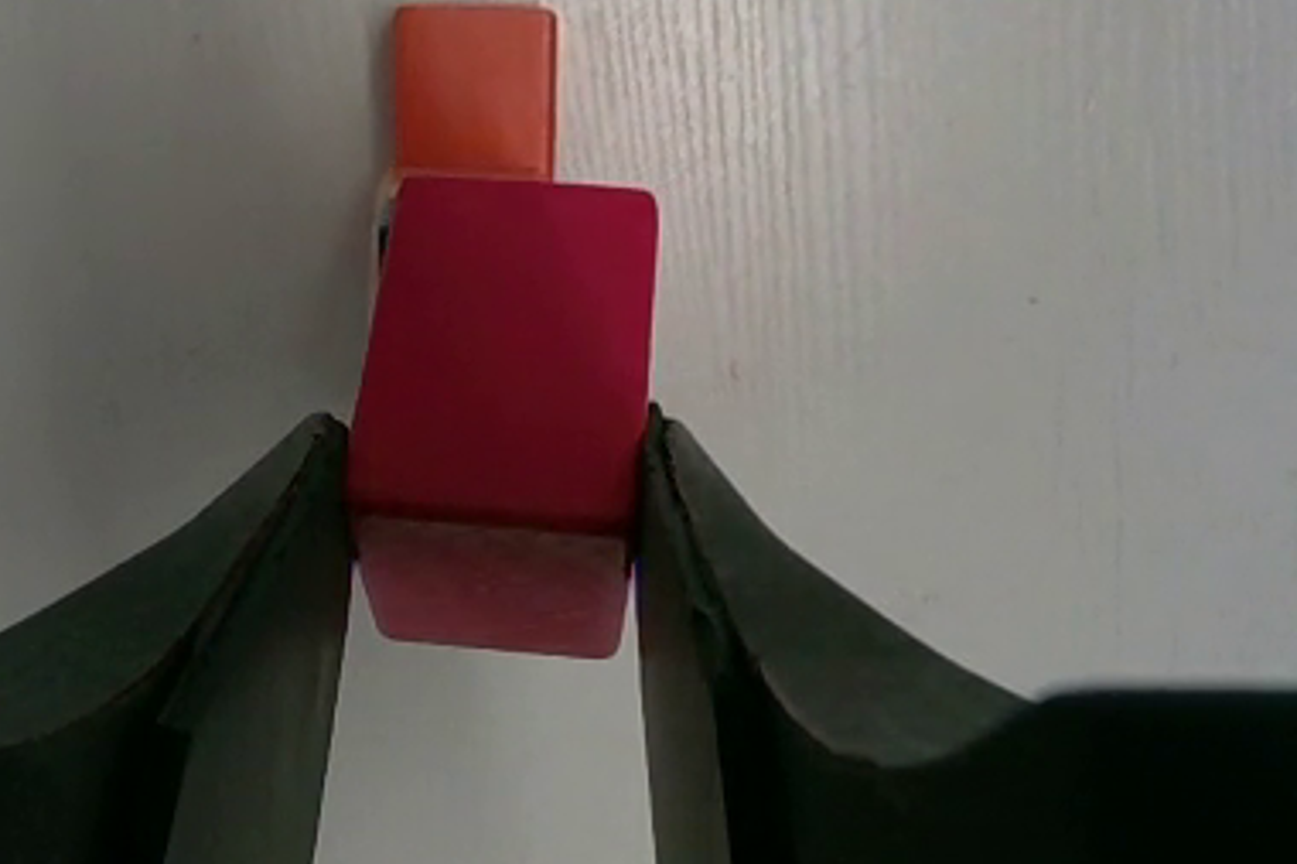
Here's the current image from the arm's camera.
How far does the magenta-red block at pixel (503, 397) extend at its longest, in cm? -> 5.6 centimeters
